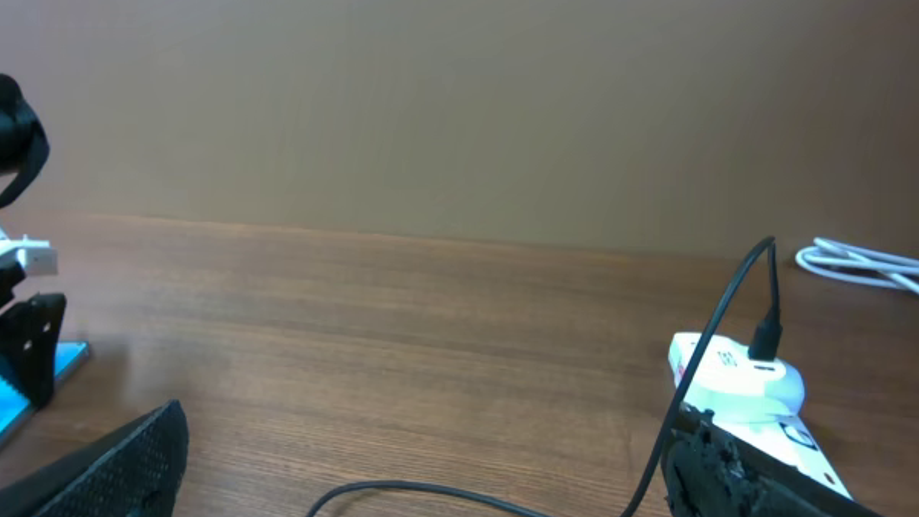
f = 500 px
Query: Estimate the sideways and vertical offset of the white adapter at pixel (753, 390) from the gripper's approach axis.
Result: Right 202 millimetres, down 134 millimetres
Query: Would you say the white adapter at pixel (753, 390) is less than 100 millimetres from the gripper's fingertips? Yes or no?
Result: No
